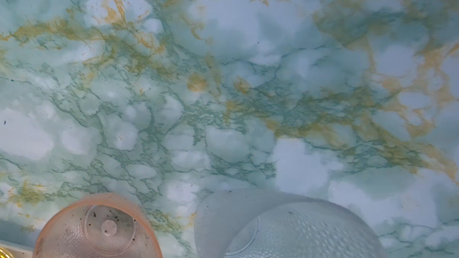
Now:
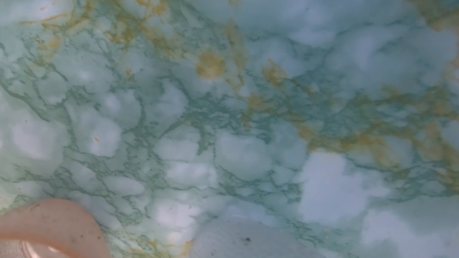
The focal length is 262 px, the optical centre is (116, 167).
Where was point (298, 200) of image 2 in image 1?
[273, 175]
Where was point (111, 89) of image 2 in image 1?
[129, 102]
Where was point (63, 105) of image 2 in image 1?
[96, 115]
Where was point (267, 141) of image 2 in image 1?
[243, 132]
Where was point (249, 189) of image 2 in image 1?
[235, 169]
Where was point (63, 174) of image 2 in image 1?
[96, 165]
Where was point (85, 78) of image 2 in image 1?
[112, 96]
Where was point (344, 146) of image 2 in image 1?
[301, 133]
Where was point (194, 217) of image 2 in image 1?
[195, 193]
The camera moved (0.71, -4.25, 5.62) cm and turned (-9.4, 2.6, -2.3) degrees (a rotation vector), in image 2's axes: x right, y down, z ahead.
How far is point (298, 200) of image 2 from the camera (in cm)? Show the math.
Match in image 1: (273, 175)
Lens distortion: small
Without the rotation = (273, 175) rotated by (9.4, -2.6, 2.3) degrees = (259, 138)
Parallax in y = 138 − 200 = -62 px
Pixels from centre = 138 − 167 = -29 px
Depth = (focal length × move down − pixels from centre × move ahead) / parallax = (262 × (-4.25) − (-29) × 5.62) / (-62) = (-1113.5 − (-162.98)) / (-62) = -950.52 / (-62) = 15.3 cm
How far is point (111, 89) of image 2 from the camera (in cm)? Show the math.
Match in image 1: (129, 102)
Lens distortion: small
Without the rotation = (129, 102) rotated by (9.4, -2.6, 2.3) degrees = (121, 55)
Parallax in y = 55 − 89 = -34 px
Pixels from centre = 55 − 167 = -112 px
Depth = (focal length × move down − pixels from centre × move ahead) / parallax = (262 × (-4.25) − (-112) × 5.62) / (-34) = (-1113.5 − (-629.44)) / (-34) = -484.06 / (-34) = 14.2 cm
